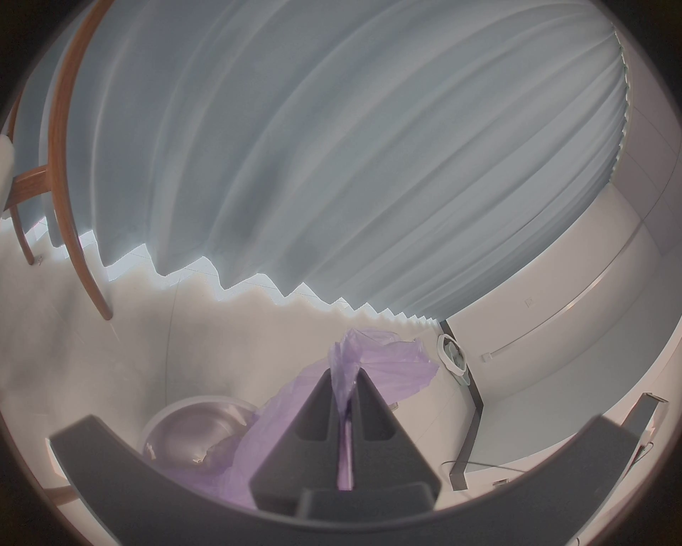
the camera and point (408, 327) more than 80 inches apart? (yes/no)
No

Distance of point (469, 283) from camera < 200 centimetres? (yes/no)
Yes

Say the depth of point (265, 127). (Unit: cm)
26.3 centimetres

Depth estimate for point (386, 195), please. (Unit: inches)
16.0 inches

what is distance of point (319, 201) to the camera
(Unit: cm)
43.7 centimetres

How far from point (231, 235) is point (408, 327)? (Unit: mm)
1196 millimetres

